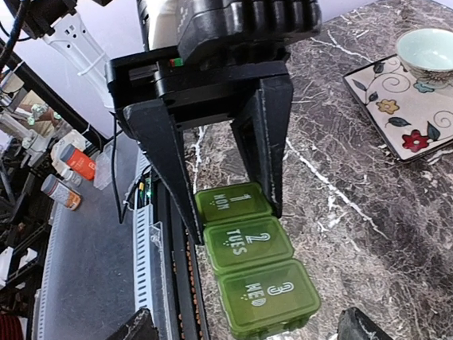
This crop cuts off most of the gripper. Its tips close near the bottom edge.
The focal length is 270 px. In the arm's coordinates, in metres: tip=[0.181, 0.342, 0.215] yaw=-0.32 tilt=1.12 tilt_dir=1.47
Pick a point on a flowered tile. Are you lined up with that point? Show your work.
Flowered tile: at (418, 118)
Where the gripper would land, going straight down: (250, 325)
Offset right in the picture ≈ 0.177 m
Offset up in the picture ≈ 0.256 m
Picture right, in the arm's axes = (cos(yaw), sin(yaw)) = (cos(-0.32), sin(-0.32)) = (0.949, -0.315)
Picture up, in the arm's axes = (-sin(yaw), cos(yaw)) = (0.315, 0.949)
Move = offset right × picture right + offset up × picture up = 0.177 × (0.949, -0.315) + 0.256 × (0.315, 0.949) = (0.249, 0.187) m
Goal = tip + move = (0.181, 0.342) + (0.249, 0.187) = (0.430, 0.529) m
Distance to move = √(0.249² + 0.187²) = 0.311 m
Lined up (within 0.02 m)? 0.311 ≥ 0.02, so no
